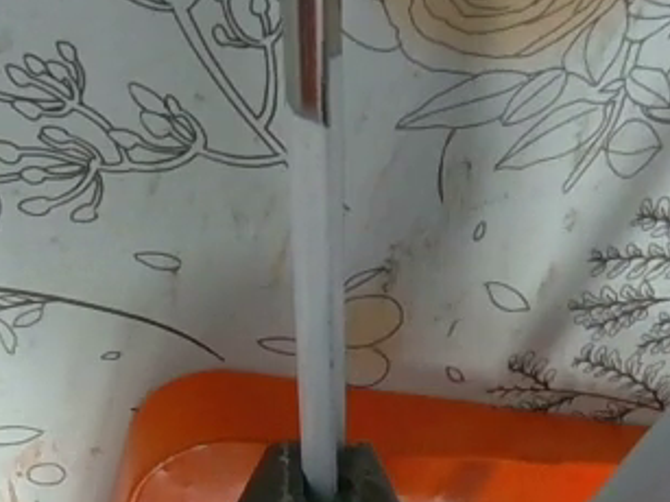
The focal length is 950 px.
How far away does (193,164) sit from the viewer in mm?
135

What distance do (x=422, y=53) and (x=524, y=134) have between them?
0.021 metres

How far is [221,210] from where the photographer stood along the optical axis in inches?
5.50

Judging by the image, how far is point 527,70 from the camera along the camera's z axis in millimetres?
136

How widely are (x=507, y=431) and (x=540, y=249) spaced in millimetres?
37

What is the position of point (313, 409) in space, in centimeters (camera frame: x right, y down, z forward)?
(-0.3, 2.1, 12.2)

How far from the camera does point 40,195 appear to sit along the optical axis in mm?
133

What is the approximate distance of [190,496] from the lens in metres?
0.159

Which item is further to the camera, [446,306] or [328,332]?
[446,306]

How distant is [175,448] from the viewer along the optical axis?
0.486ft

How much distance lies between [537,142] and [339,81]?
0.111 feet

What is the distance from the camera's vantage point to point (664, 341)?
0.562ft

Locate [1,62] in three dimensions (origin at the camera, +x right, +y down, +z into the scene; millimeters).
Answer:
(-43, -24, 122)

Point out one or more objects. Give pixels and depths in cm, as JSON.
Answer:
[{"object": "thin silvery strip", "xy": [315, 232], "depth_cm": 11.4}]

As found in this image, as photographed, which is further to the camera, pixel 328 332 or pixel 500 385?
pixel 500 385

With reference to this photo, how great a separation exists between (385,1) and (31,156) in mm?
52

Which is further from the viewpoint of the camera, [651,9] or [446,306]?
[446,306]

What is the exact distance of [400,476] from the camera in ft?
0.544
